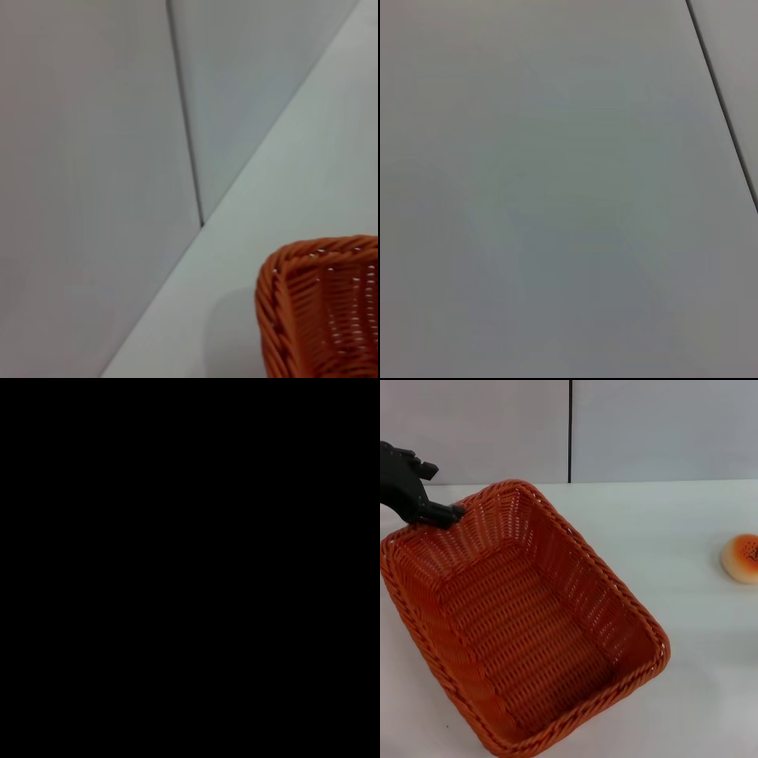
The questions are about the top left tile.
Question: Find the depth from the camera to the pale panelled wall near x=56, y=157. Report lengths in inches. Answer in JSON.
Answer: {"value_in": 8.6}

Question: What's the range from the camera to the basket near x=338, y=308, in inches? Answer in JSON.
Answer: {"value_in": 11.5}

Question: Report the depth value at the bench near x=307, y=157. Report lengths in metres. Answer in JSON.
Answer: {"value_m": 0.432}

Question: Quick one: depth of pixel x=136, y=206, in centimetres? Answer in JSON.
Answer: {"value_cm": 29.5}

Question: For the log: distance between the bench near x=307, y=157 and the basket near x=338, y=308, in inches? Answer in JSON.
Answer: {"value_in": 6.8}

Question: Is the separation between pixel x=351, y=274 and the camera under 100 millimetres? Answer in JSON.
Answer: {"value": false}

